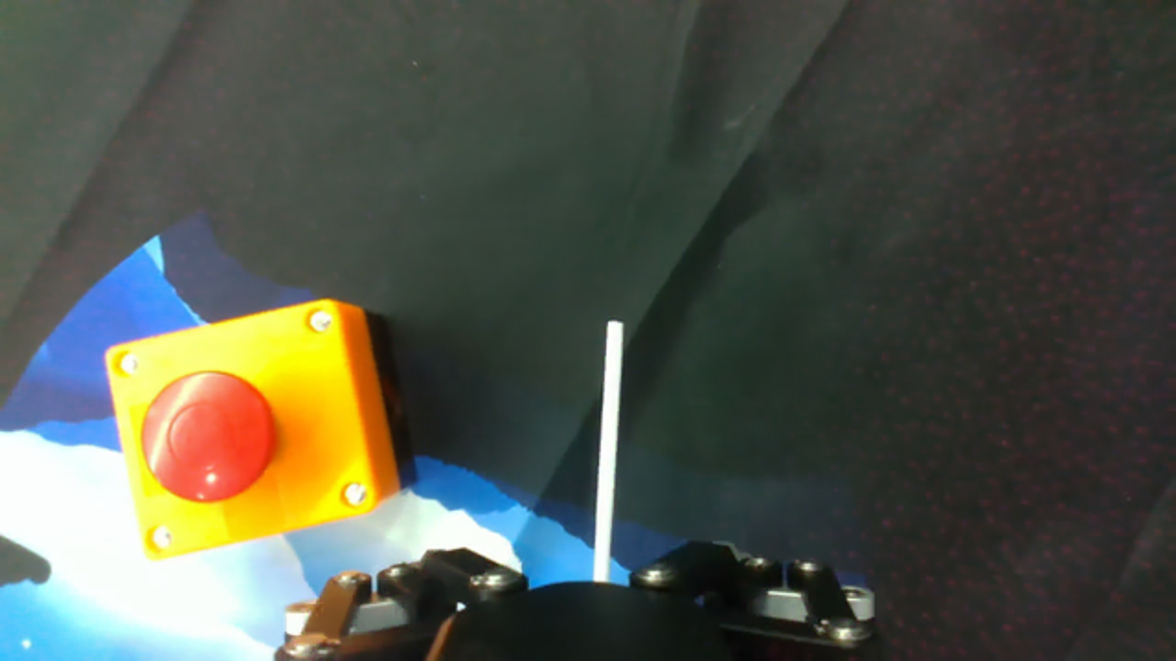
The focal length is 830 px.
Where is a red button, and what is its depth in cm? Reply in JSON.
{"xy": [210, 419], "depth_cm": 24.9}
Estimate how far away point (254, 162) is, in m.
0.339
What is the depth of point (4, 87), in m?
0.341
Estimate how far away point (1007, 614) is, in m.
0.325
